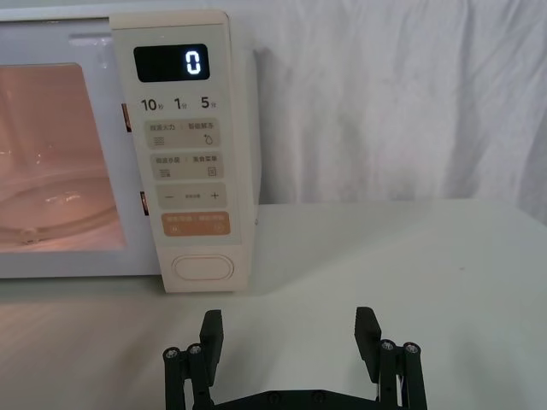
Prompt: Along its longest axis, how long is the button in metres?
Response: 0.056m

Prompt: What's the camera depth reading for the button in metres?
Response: 0.311m

